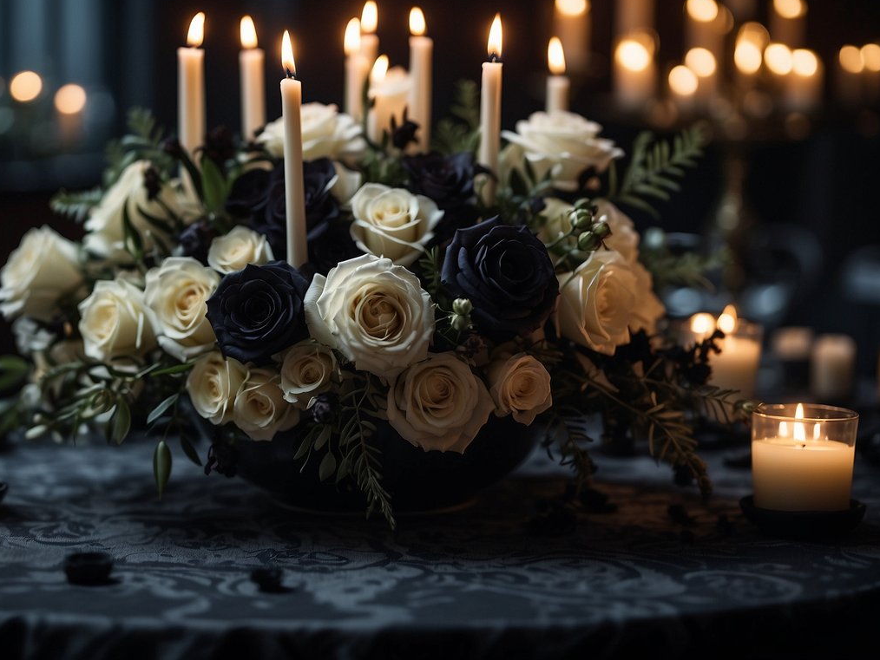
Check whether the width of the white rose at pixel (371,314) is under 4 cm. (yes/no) No
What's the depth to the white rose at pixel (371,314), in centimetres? 120.1 cm or so.
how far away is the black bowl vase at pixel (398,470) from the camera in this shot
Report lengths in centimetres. Looks like 127.5 cm.
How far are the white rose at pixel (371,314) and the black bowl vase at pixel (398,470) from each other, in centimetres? ~13.5 cm
